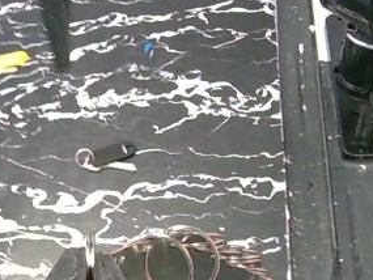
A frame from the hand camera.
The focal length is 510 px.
Q1. Depth estimate for the point at [75, 22], please.
A1. 67.0 centimetres

Q2. Let me check the distance from the point at [225, 80] to the point at [75, 22].
A2. 22.8 centimetres

Q3. Along the viewing direction, how far away is the point at [186, 119]?
A3. 53.6 centimetres

